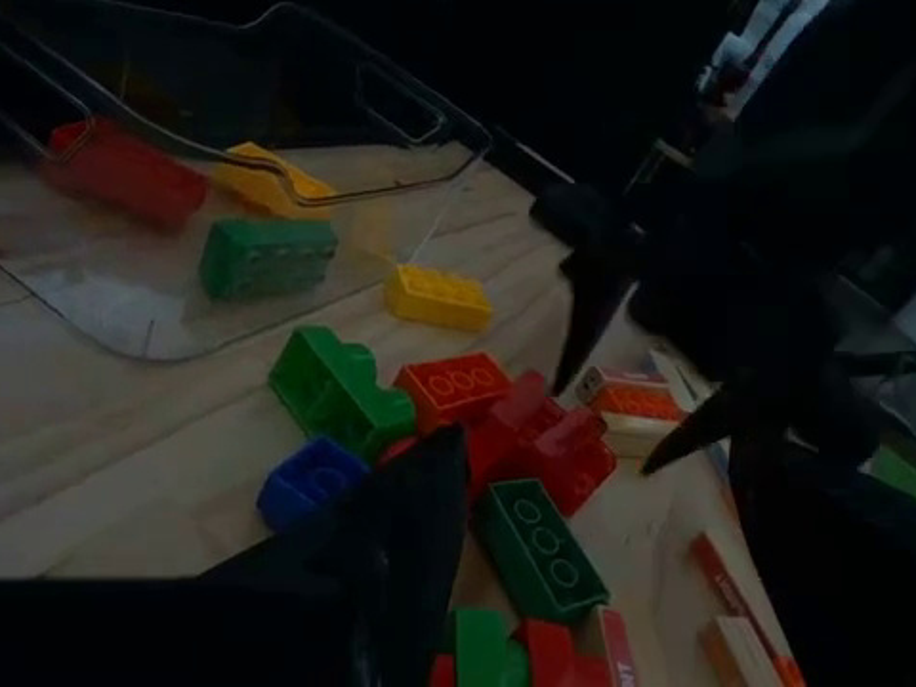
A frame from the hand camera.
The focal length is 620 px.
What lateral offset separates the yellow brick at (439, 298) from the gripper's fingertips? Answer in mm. 82 mm left.
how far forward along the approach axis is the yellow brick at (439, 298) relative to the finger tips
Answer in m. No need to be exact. About 0.29 m.
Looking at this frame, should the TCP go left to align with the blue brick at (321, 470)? Yep.
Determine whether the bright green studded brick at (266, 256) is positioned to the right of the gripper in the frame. Nope.
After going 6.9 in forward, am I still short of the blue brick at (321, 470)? Nope.
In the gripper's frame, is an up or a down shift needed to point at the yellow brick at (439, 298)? Down.
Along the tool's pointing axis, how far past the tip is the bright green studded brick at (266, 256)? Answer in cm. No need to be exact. About 22 cm.
